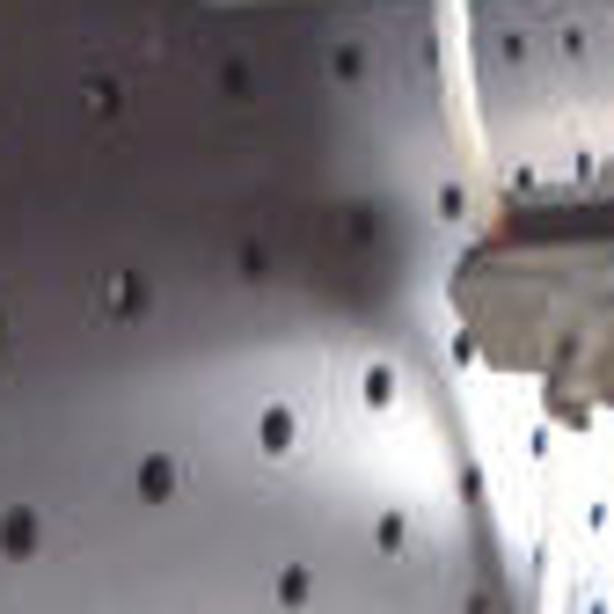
- does the spot at pixel column 522, row 610 exceed 10 centimeters in distance from the camera
- Yep.
- Estimate how far from the lens the spot at pixel column 47, row 208 is.
- 11.6 centimeters.
- Could you estimate how far the spot at pixel column 135, row 405 is from the camera?
- 12.6 centimeters.
- Give me the range from the camera to the spot at pixel column 515, row 54.
- 17.5 centimeters.
- Quick one: depth of the spot at pixel column 47, row 391?
- 11.7 centimeters.
- Estimate the distance from the camera to the spot at pixel column 442, row 317.
- 16.4 centimeters.
- Please tell me the depth of the spot at pixel column 105, row 595 as seen from the camera.
- 12.5 centimeters.
- How distant is the spot at pixel column 522, row 610 from the spot at pixel column 47, row 208?
- 13.9 centimeters.
